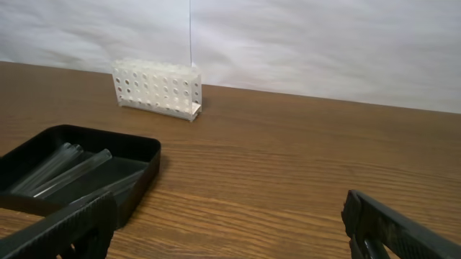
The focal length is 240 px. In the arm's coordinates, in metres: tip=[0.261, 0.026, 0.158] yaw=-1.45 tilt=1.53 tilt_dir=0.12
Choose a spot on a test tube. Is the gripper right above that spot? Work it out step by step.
Test tube: pixel (48, 188)
Going straight down, the gripper lands: below the picture
Error right in the picture ≈ -0.234 m
Error up in the picture ≈ 0.155 m
Picture right, in the arm's axes = (cos(yaw), sin(yaw)) = (cos(-1.45), sin(-1.45)) = (0.121, -0.993)
Picture up, in the arm's axes = (-sin(yaw), cos(yaw)) = (0.993, 0.121)
Move = error right * picture right + error up * picture up = -0.234 * (0.121, -0.993) + 0.155 * (0.993, 0.121) = (0.126, 0.251) m
New position = tip + move = (0.261, 0.026) + (0.126, 0.251) = (0.387, 0.277) m
Length of the move = sqrt(0.126^2 + 0.251^2) = 0.281 m
Lined up (within 0.02 m)? 0.281 >= 0.02, so no
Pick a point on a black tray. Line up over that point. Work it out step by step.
Black tray: pixel (135, 150)
Going straight down, the gripper lands: below the picture
Error right in the picture ≈ -0.140 m
Error up in the picture ≈ 0.223 m
Picture right, in the arm's axes = (cos(yaw), sin(yaw)) = (cos(-1.45), sin(-1.45)) = (0.121, -0.993)
Picture up, in the arm's axes = (-sin(yaw), cos(yaw)) = (0.993, 0.121)
Move = error right * picture right + error up * picture up = -0.140 * (0.121, -0.993) + 0.223 * (0.993, 0.121) = (0.204, 0.166) m
New position = tip + move = (0.261, 0.026) + (0.204, 0.166) = (0.465, 0.192) m
Length of the move = sqrt(0.204^2 + 0.166^2) = 0.263 m
Lined up before the move (within 0.02 m)? 0.263 >= 0.02, so no
